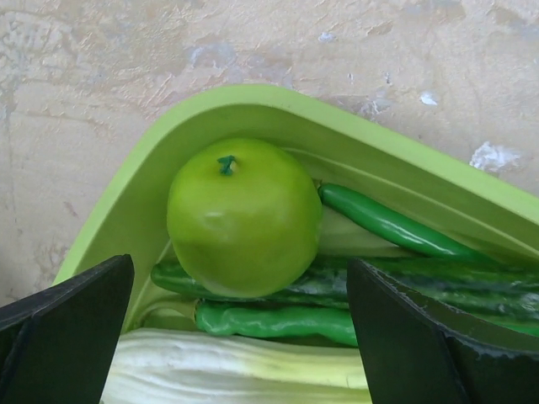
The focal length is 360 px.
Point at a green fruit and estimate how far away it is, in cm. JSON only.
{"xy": [242, 199], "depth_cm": 15.4}
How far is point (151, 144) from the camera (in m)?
0.16
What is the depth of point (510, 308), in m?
0.16
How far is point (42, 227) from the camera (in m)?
0.27
